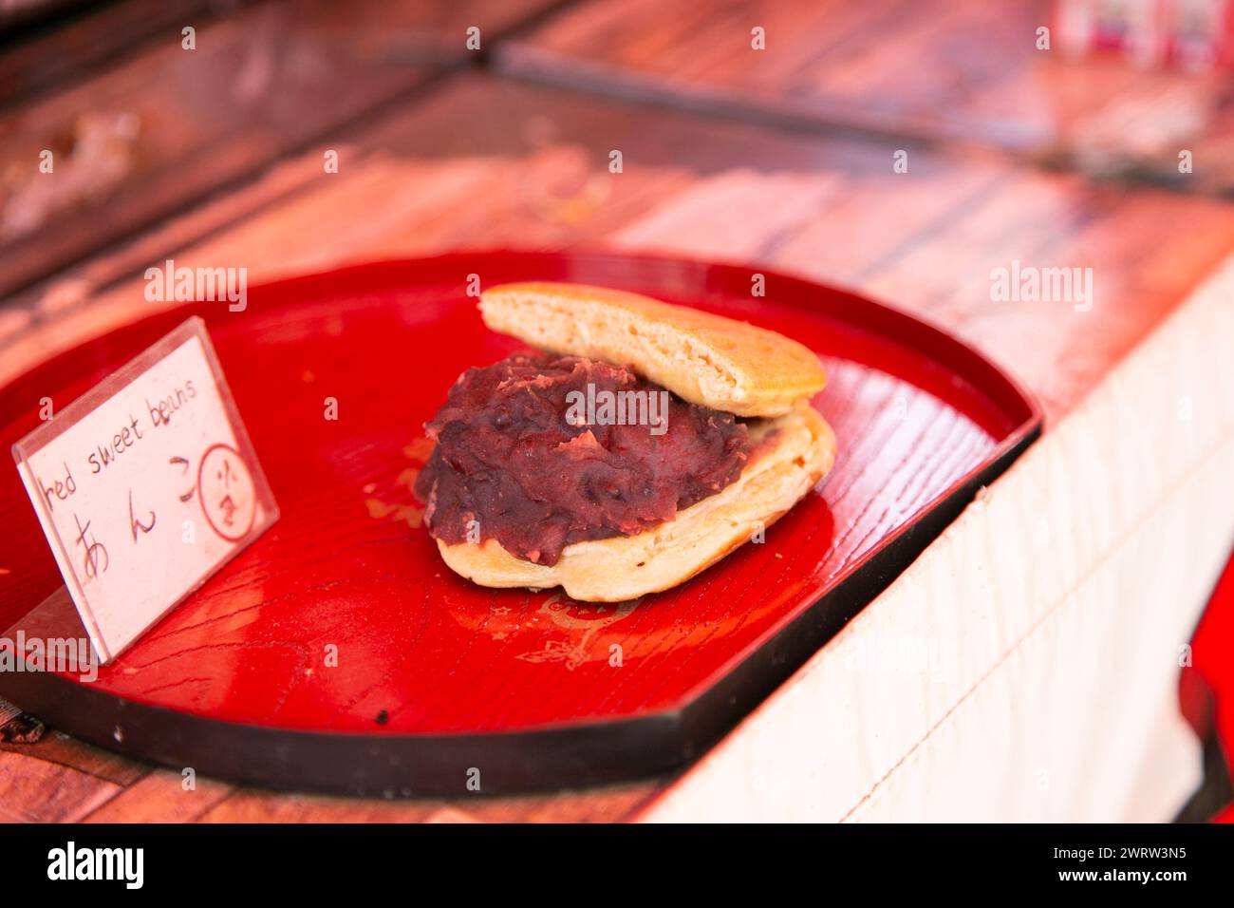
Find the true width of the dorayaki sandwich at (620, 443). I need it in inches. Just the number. 3.7
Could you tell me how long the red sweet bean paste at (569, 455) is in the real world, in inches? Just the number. 2.9
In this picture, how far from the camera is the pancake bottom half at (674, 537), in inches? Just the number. 19.6
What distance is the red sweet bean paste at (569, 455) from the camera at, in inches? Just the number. 19.4
